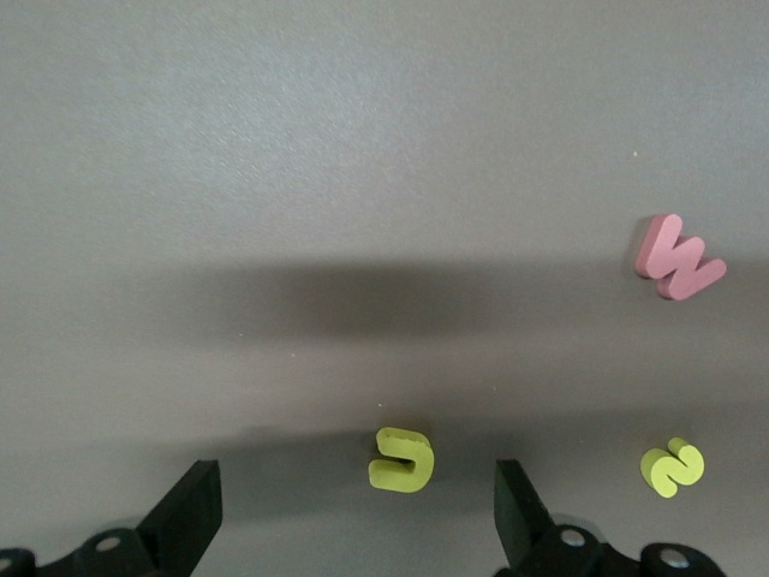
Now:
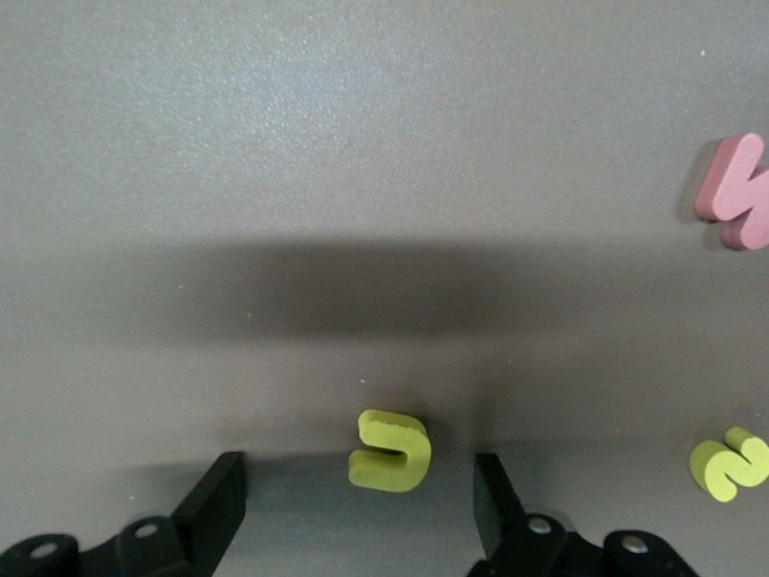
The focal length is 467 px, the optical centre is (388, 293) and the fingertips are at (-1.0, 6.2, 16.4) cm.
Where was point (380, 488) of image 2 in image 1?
[394, 489]
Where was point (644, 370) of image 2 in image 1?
[602, 392]
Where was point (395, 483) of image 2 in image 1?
[406, 485]
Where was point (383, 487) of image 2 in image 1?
[397, 488]
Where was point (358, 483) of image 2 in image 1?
[377, 486]
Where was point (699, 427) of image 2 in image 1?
[648, 437]
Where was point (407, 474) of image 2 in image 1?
[416, 477]
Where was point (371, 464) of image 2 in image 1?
[387, 470]
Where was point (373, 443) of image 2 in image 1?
[388, 453]
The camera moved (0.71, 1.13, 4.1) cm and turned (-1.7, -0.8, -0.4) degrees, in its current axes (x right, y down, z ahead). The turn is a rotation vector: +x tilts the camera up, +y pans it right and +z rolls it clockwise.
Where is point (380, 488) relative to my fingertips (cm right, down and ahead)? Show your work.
In image 1: (394, 489)
Lens distortion: small
Without the rotation = (394, 489) rotated by (1.7, 0.8, 0.4) degrees = (399, 473)
Disparity in x = 399 − 380 = 19 px
Pixels from centre = 399 − 388 = 11 px
Depth = (focal length × move right − pixels from centre × move ahead) / disparity = (467 × 0.71 − 11 × 4.1) / 19 = (331.57 − 45.1) / 19 = 286.47 / 19 = 15.1 cm
Right of the camera = (x − centre x) × depth / focal length = (380 − 388) × 15.1 / 467 = -0.3 cm
Down from the camera = (y − centre y) × depth / focal length = (488 − 293) × 15.1 / 467 = 6.3 cm
From the fingertips = (right, down, depth) − fingertips = (-0.3, 6.3, 15.1) − (-1.0, 6.2, 16.4) = (0.7, 0.1, -1.3) cm
If I closed now, would that point be between the fingertips? yes
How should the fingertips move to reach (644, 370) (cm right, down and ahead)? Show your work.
In image 1: (602, 392)
Lens distortion: small
Without the rotation = (602, 392) rotated by (1.7, 0.8, 0.4) degrees = (608, 380)
Disparity in x = 608 − 644 = -36 px
Pixels from centre = 608 − 388 = 220 px
Depth = (focal length × move right − pixels from centre × move ahead) / disparity = (467 × 0.71 − 220 × 4.1) / (-36) = (331.57 − 902) / (-36) = -570.43 / (-36) = 15.8 cm
Right of the camera = (x − centre x) × depth / focal length = (644 − 388) × 15.8 / 467 = 8.7 cm
Down from the camera = (y − centre y) × depth / focal length = (370 − 293) × 15.8 / 467 = 2.6 cm
From the fingertips = (right, down, depth) − fingertips = (8.7, 2.6, 15.8) − (-1.0, 6.2, 16.4) = (9.7, -3.6, -0.6) cm
If I closed now, would that point be between the fingertips? no
